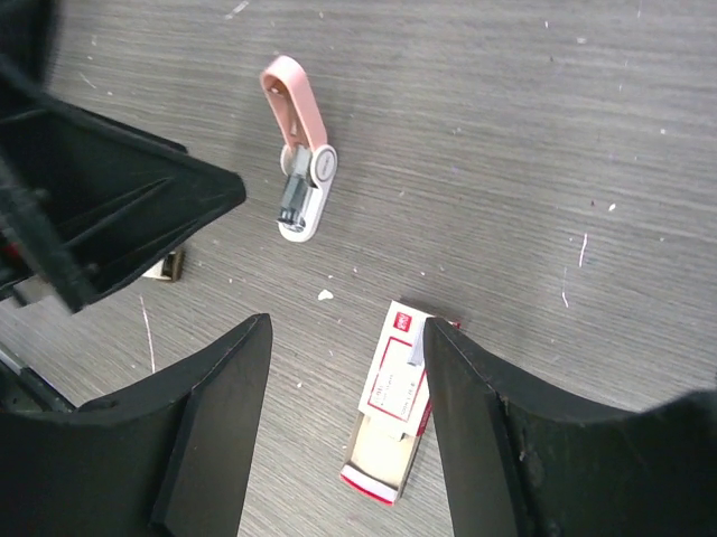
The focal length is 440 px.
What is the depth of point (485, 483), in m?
0.081
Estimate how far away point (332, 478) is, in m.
0.279
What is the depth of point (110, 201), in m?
0.158
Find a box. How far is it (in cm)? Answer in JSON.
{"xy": [394, 405], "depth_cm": 24.9}
